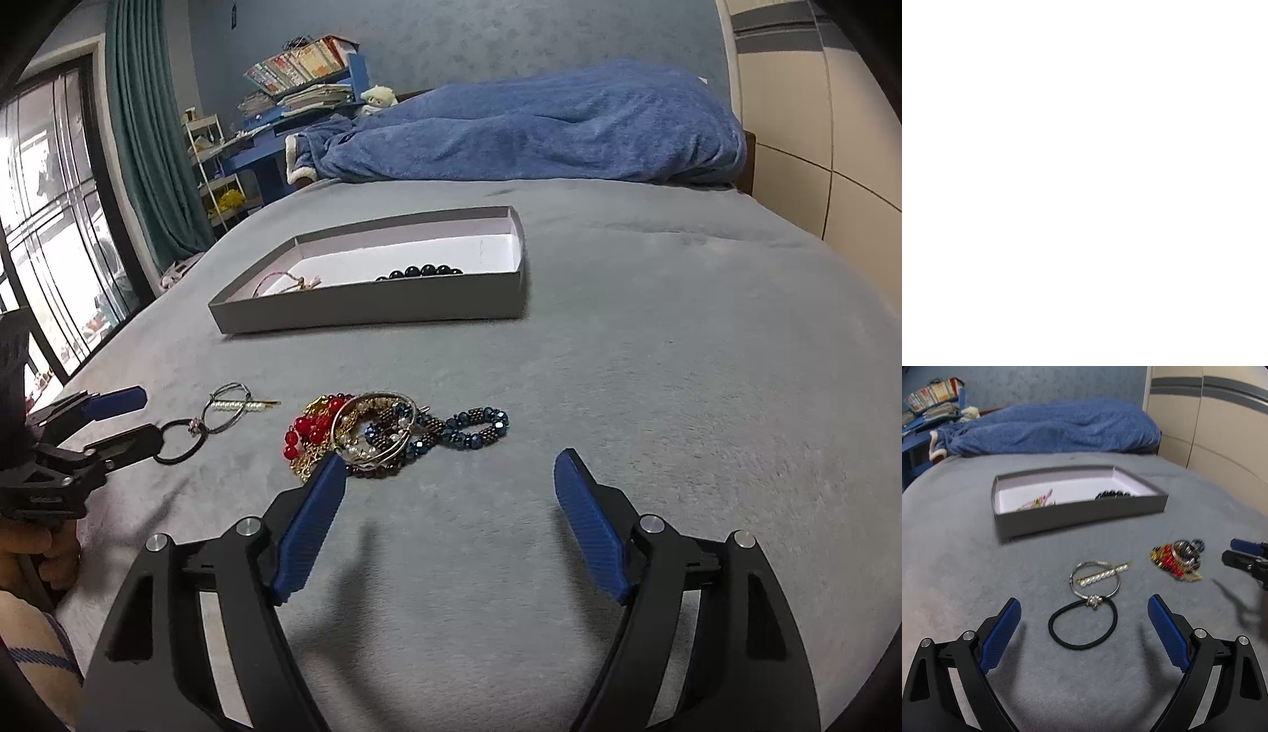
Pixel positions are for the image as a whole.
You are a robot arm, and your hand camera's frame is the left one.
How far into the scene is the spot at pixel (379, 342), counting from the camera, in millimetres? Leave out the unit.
245
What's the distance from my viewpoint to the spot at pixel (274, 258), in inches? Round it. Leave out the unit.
15
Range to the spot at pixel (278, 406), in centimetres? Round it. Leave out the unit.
21
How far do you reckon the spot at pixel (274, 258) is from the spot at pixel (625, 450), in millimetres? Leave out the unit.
418
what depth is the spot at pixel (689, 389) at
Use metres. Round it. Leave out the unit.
0.16
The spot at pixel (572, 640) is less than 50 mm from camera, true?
No
